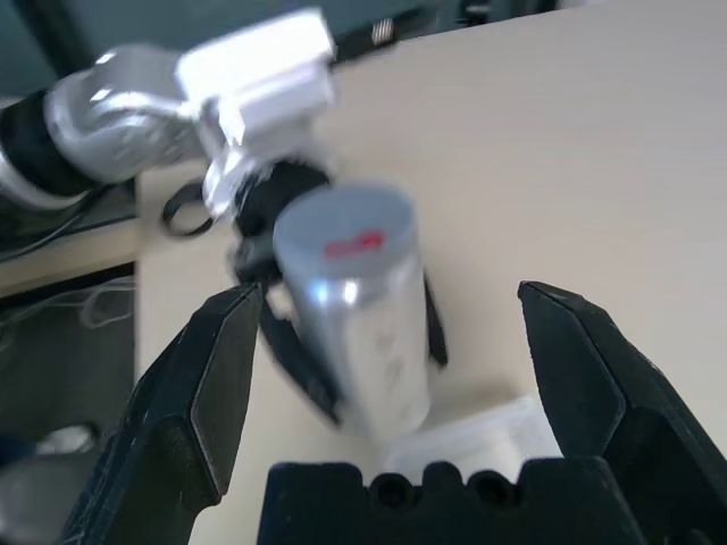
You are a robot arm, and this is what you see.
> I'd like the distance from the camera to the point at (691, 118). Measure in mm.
495 mm
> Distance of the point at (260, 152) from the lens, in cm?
22.8 cm
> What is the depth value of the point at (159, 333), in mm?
358 mm
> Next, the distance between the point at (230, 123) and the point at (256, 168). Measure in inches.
2.2 in
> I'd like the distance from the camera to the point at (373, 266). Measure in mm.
151 mm
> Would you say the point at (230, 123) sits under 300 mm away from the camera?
yes
